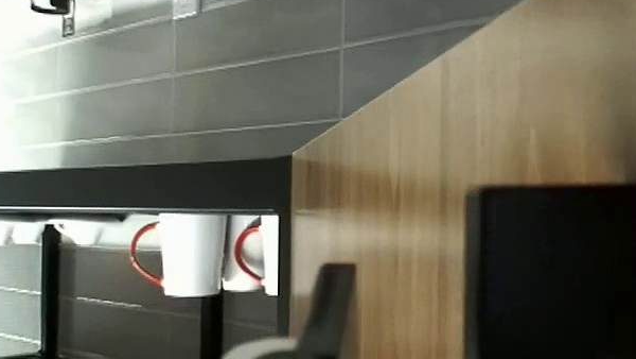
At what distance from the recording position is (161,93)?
141.9 centimetres

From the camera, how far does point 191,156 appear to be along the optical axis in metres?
1.350

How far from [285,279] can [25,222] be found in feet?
2.887

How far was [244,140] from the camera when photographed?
125.4cm

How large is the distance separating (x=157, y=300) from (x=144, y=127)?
309mm

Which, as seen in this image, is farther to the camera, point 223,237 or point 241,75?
point 241,75

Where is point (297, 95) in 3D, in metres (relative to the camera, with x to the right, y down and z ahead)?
(-0.028, -0.125, 1.175)

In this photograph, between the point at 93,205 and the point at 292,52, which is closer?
the point at 93,205

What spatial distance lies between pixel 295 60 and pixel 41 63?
770 millimetres

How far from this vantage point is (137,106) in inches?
57.95

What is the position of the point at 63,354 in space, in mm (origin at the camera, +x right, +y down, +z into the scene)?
(-504, 351, 1618)

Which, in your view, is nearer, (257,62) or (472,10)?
(472,10)

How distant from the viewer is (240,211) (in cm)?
73.3

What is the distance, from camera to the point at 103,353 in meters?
1.514

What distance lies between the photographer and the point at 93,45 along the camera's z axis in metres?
1.582

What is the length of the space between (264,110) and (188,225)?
0.790 ft

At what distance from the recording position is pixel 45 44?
171.5 centimetres

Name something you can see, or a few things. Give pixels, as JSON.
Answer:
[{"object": "black handle", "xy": [560, 278]}]
